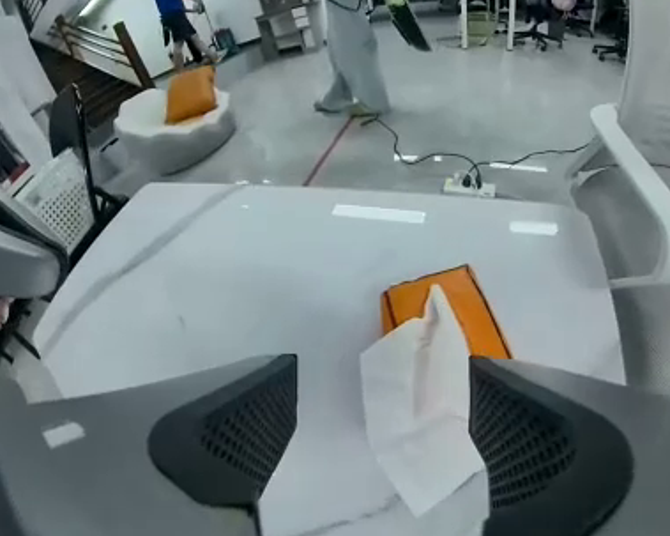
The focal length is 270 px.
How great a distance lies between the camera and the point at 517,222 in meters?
0.299

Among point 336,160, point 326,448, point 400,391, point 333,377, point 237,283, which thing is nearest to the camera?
point 400,391

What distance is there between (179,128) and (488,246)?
73.32 inches

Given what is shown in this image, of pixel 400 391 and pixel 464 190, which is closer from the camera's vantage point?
pixel 400 391

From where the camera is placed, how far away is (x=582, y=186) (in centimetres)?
38.1

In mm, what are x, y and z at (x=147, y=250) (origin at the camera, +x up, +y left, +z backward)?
(24, 370, -488)

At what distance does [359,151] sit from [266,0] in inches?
147.19

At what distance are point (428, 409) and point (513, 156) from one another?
1217 millimetres

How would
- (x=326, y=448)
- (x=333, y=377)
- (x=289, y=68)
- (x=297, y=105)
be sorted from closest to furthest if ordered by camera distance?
(x=326, y=448)
(x=333, y=377)
(x=297, y=105)
(x=289, y=68)

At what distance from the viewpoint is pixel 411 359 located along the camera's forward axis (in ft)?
0.612

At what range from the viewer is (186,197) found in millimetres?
561

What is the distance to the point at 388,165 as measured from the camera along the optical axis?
3.701 feet

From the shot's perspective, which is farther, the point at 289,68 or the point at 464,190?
the point at 289,68

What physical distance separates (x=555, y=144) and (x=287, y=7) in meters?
3.891

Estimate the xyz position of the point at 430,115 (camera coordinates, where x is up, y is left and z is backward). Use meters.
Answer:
(0.869, -0.532, -1.306)

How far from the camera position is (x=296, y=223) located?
41.3cm

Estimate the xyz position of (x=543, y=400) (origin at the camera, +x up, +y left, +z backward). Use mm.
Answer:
(-34, -48, -50)

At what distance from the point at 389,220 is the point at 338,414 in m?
0.250

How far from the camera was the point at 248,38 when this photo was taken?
11.079ft

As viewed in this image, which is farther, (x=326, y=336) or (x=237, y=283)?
(x=237, y=283)

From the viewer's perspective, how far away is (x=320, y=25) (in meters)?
2.895

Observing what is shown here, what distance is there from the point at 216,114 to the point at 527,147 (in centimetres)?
191.6

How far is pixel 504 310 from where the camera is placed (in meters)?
0.250
